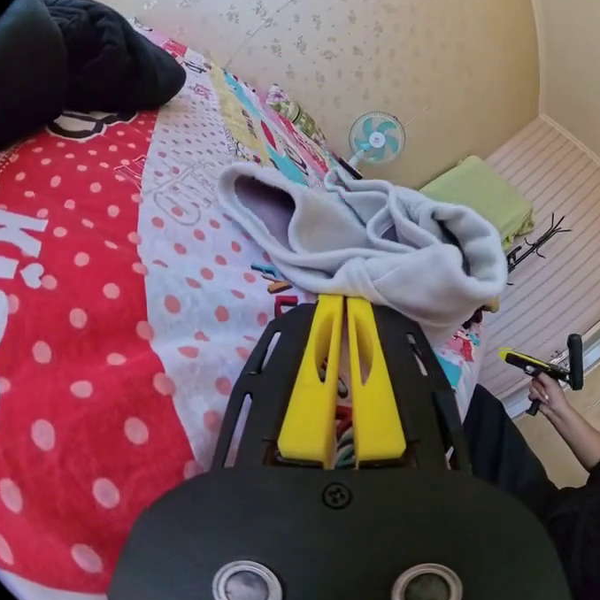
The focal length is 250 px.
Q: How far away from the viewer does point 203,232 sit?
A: Close to 20.0 cm.
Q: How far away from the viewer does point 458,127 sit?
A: Close to 201.9 cm.
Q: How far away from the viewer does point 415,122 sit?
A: Close to 190.0 cm.
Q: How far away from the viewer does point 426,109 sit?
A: Close to 178.1 cm.
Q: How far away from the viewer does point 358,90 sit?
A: Close to 153.1 cm.
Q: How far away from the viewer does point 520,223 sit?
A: Close to 203.9 cm.
